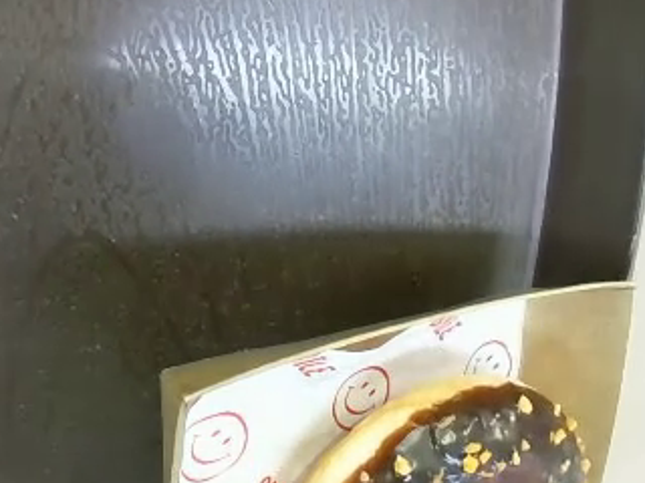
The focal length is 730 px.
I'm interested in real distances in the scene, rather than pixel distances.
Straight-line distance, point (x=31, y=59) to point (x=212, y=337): 9 cm.
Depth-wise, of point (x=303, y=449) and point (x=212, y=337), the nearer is point (x=303, y=449).
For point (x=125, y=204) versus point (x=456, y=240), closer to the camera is point (x=125, y=204).
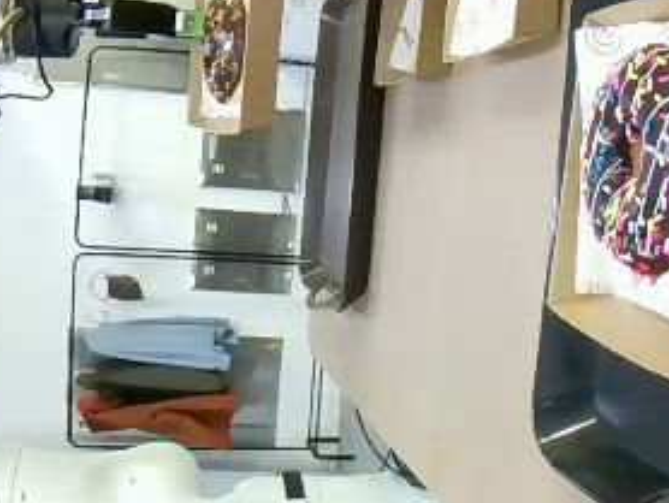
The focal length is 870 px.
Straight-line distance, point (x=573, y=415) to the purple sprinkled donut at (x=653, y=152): 16 cm.
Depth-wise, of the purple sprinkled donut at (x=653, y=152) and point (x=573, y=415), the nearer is the purple sprinkled donut at (x=653, y=152).
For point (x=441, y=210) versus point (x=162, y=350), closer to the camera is point (x=441, y=210).
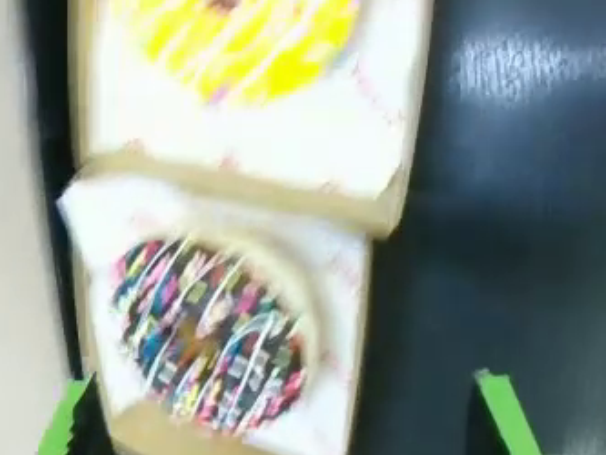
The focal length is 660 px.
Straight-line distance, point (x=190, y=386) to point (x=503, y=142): 15 cm.
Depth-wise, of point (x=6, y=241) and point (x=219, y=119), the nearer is point (x=219, y=119).
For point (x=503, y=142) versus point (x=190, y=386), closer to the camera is point (x=503, y=142).
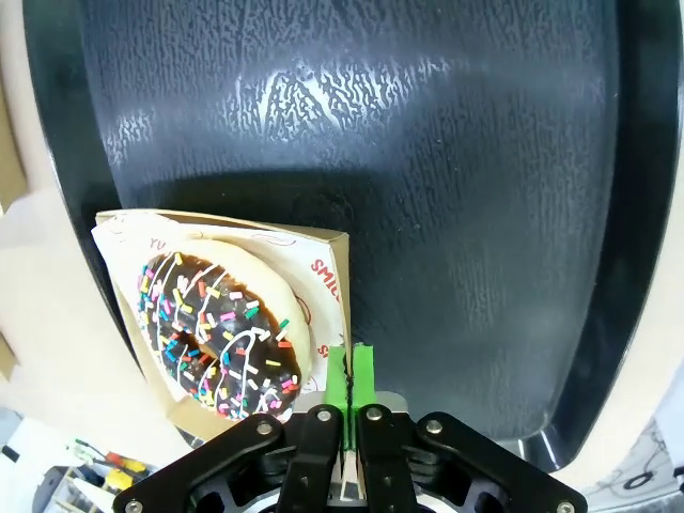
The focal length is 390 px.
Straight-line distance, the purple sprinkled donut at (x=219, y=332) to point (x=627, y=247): 18 cm.
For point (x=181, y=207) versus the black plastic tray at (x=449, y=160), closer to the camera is the black plastic tray at (x=449, y=160).
